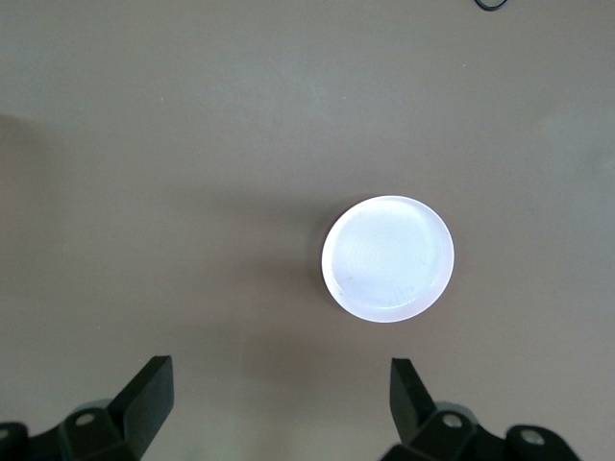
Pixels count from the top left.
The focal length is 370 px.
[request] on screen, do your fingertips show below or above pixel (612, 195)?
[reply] below
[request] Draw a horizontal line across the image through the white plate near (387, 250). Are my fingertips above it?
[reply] no
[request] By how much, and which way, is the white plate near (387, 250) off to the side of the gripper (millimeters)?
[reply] right 126
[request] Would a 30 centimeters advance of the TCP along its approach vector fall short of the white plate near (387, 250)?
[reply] yes
